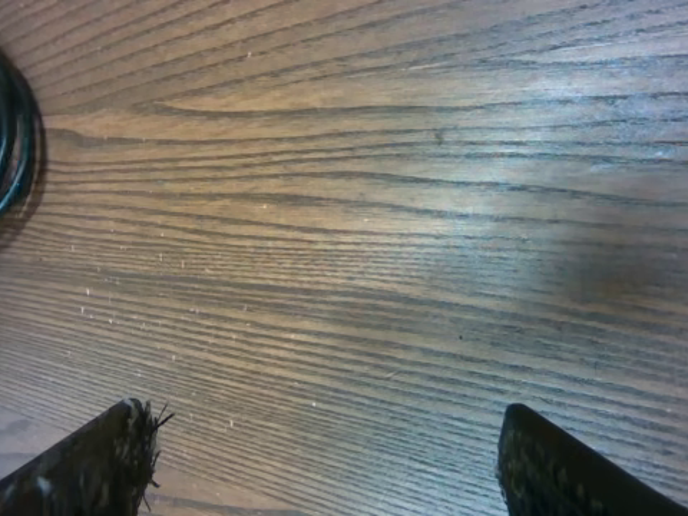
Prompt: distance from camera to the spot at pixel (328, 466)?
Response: Around 17.6 cm.

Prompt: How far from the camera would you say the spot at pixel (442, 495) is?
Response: I'd estimate 15.8 cm.

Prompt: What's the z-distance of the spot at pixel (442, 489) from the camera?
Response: That's 15.8 cm.

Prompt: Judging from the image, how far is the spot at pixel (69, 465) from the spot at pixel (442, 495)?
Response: About 12.9 cm, straight-line.

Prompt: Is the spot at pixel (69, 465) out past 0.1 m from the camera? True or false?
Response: False.

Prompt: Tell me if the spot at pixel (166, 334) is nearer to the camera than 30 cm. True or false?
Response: True.

